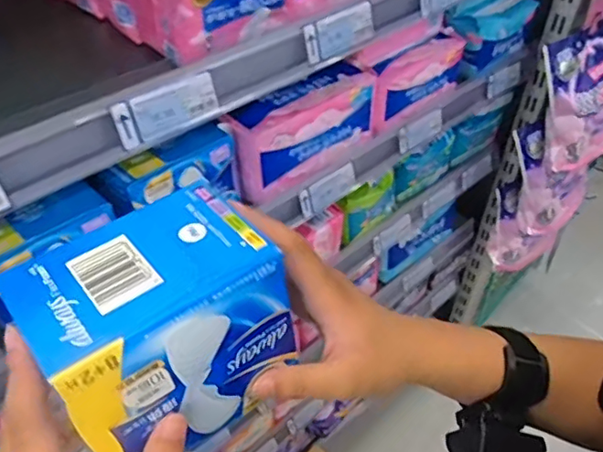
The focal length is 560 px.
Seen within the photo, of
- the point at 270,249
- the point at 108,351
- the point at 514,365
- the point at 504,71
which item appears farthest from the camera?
the point at 504,71

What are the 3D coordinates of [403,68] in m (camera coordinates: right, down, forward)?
(0.136, -0.204, 0.732)

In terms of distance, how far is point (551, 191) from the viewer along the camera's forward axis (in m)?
1.06

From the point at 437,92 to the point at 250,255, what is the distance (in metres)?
0.63

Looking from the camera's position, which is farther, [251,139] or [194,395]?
[251,139]

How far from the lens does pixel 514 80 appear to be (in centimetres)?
95.2

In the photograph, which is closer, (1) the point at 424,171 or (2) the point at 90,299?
(2) the point at 90,299

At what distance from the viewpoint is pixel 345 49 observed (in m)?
0.59

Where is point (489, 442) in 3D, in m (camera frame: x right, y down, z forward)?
(0.122, 0.140, 0.348)

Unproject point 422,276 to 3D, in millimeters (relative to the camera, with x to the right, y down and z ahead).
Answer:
(267, 113, 1206)

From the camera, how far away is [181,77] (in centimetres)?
48.1

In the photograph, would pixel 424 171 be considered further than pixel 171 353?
Yes

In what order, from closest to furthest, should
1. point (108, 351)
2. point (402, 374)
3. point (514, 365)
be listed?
point (108, 351) → point (402, 374) → point (514, 365)

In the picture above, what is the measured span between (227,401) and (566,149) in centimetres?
85.8

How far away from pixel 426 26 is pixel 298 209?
36.4 centimetres

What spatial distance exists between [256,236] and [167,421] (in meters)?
0.09

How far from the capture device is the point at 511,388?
0.36 m

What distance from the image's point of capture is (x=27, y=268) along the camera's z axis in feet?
0.86

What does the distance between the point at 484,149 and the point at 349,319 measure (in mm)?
881

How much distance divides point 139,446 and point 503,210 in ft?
3.36

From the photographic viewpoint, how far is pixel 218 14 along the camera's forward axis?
18.26 inches

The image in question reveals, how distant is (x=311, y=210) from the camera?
0.71 metres

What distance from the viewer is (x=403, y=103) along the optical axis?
76.2cm
